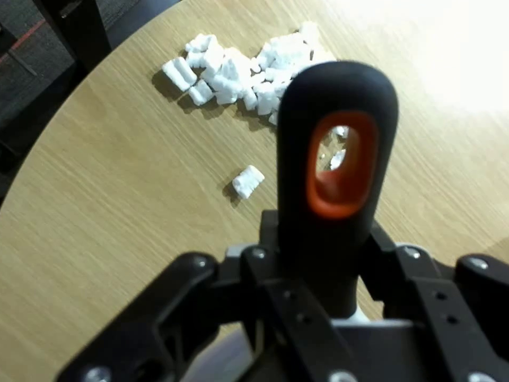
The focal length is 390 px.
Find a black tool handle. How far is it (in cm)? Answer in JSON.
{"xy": [339, 94], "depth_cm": 9.9}
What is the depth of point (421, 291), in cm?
9.8
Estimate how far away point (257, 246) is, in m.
0.128
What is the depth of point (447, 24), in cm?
46.8
